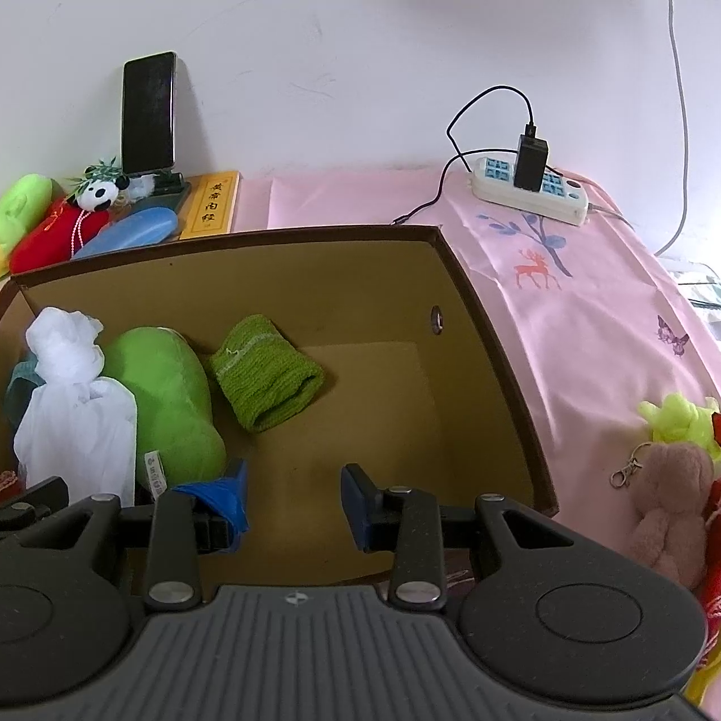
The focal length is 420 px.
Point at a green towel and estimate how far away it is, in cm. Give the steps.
Position in the image: (266, 380)
Opposite edges: (223, 344), (299, 412)
Apparent span = sqrt((299 - 223)**2 + (412 - 344)**2) = 102 px
Physical span ~ 6.7 cm
Depth = focal length * physical span / apparent span = 420 * 6.7 / 102 = 27.6 cm
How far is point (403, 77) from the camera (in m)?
0.41
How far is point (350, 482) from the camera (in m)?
0.11
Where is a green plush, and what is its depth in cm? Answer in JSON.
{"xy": [153, 362], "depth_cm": 22.8}
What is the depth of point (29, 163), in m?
0.44
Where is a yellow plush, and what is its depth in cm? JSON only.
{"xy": [6, 220], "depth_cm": 37.8}
